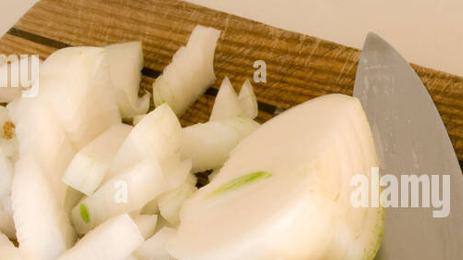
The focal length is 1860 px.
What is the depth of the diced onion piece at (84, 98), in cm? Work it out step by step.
Endpoints: (56, 50), (108, 128)
Actual size ≈ 3.3 cm
Size in the image = √((108 − 56)² + (128 − 50)²) = 94 px
Distance = focal length × actual size / size in the image = 1860 × 3.3 / 94 = 65.3 cm
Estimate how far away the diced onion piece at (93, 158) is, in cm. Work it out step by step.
Endpoints: (120, 122), (80, 193)
Actual size ≈ 2.8 cm
Size in the image = √((120 − 80)² + (193 − 122)²) = 81 px
Distance = focal length × actual size / size in the image = 1860 × 2.8 / 81 = 64.3 cm
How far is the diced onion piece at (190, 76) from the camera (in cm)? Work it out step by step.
Endpoints: (214, 28), (157, 106)
Actual size ≈ 3.6 cm
Size in the image = √((214 − 157)² + (106 − 28)²) = 97 px
Distance = focal length × actual size / size in the image = 1860 × 3.6 / 97 = 69.0 cm
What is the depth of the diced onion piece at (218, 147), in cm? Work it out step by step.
Endpoints: (180, 143), (259, 125)
Actual size ≈ 2.9 cm
Size in the image = √((259 − 180)² + (143 − 125)²) = 81 px
Distance = focal length × actual size / size in the image = 1860 × 2.9 / 81 = 66.6 cm
